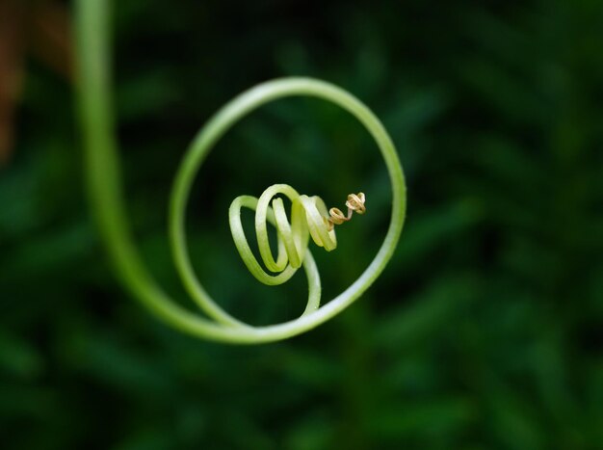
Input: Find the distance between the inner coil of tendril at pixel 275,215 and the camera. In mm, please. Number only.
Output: 159
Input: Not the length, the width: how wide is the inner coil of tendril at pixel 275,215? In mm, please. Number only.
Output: 22
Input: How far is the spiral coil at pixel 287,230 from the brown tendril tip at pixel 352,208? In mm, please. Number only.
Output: 6
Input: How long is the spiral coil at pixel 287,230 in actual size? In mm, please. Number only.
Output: 13
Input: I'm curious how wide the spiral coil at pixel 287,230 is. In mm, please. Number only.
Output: 8
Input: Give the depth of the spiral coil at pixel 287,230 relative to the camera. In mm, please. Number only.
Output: 159
